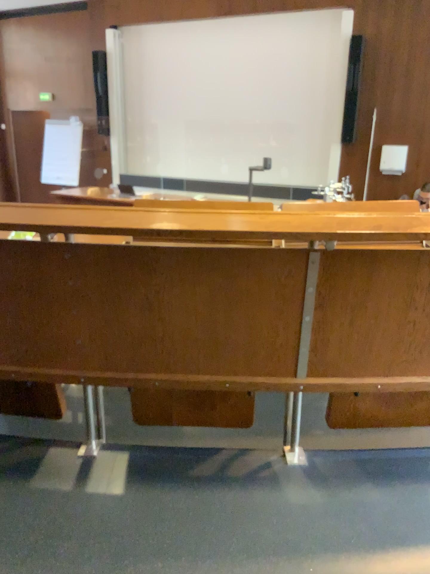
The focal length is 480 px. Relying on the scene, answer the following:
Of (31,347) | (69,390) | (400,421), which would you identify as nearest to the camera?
(31,347)

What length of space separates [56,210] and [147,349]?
19.1 inches

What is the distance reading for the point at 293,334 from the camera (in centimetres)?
137

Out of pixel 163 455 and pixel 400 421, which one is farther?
pixel 400 421

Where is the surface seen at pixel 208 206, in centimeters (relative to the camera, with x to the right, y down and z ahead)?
(-1, -19, 122)

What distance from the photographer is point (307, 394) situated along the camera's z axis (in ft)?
6.70

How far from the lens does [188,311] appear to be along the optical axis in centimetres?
136

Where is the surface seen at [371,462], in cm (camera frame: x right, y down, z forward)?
(49, 56, 150)

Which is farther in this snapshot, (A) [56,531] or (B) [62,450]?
(B) [62,450]

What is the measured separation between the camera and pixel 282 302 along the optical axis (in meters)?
1.33

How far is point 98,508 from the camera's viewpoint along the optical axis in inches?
50.8

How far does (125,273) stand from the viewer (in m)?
1.32

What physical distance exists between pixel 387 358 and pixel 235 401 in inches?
19.7

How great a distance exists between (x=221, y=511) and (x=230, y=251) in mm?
697

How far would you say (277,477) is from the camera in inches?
55.9

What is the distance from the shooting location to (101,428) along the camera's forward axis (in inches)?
72.6

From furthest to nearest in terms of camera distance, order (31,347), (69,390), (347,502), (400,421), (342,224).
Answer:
(69,390), (400,421), (31,347), (347,502), (342,224)

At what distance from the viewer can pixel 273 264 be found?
1.29 m

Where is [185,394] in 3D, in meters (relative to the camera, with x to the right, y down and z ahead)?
(-0.09, 0.38, 1.59)

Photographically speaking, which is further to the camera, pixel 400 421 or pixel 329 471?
pixel 400 421

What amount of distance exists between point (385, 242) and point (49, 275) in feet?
2.91

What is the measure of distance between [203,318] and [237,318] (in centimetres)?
9

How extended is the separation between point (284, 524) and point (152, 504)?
356 mm
